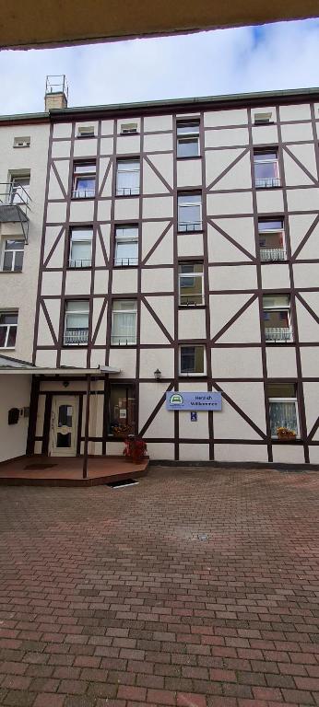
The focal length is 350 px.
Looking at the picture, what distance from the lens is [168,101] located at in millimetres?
13672

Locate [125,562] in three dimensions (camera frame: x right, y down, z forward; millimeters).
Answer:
(-456, 2844, 4727)

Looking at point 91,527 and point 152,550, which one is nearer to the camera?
point 152,550

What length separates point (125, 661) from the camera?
2953mm

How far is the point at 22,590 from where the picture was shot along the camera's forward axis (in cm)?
406

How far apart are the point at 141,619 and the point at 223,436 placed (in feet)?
26.7

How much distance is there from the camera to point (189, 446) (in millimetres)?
11414

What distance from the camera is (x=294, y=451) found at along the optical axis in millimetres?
11133

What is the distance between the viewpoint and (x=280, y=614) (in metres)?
3.62

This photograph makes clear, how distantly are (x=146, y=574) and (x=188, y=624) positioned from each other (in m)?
1.08

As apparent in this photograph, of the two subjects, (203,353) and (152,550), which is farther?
(203,353)

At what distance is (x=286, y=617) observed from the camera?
3576mm

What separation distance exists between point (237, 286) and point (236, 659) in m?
10.7

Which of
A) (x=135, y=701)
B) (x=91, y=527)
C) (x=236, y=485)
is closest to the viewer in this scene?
(x=135, y=701)

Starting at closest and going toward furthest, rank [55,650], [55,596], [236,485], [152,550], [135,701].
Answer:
[135,701] < [55,650] < [55,596] < [152,550] < [236,485]

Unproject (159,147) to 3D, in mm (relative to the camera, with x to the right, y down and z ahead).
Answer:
(-18, -8085, 13680)

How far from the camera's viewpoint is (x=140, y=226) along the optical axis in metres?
13.1

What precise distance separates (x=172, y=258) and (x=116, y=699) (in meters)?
11.8

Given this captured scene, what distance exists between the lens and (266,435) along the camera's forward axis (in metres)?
11.2

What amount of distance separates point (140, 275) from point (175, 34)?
38.5ft

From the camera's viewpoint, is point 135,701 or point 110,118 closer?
point 135,701

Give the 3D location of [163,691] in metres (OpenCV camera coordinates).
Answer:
(0.03, 2.58, 2.65)

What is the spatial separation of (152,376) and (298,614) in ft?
28.3
